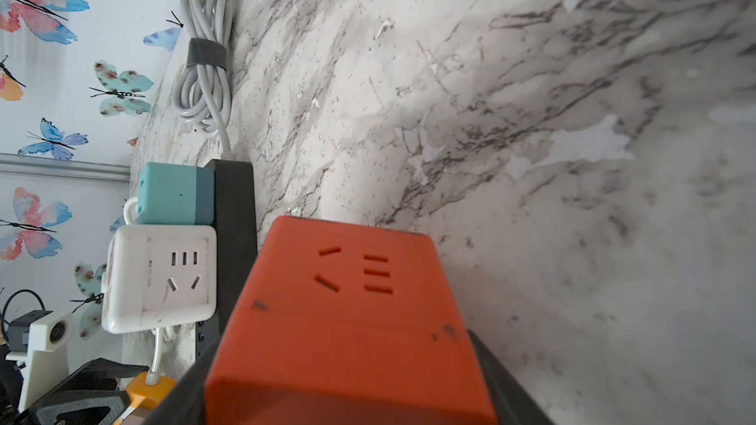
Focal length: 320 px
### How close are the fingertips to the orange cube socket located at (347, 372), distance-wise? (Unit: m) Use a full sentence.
The separation between the fingertips and the orange cube socket measures 0.033 meters.

